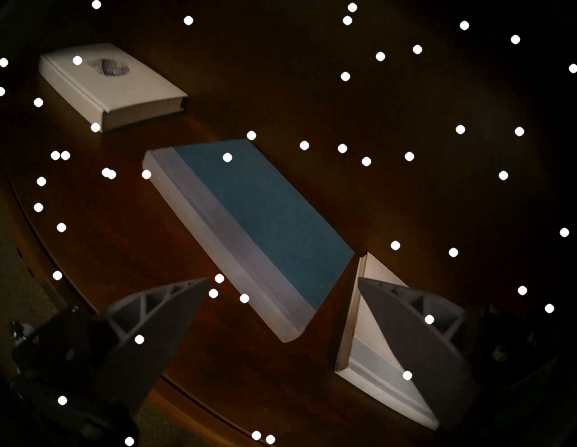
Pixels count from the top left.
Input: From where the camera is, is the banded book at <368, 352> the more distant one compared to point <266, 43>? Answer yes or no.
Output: No.
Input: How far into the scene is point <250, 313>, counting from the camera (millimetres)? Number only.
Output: 206
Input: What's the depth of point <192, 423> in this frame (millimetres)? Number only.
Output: 134
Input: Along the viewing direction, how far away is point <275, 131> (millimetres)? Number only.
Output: 318
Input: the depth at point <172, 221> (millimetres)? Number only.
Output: 222
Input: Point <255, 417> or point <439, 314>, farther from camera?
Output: point <255, 417>
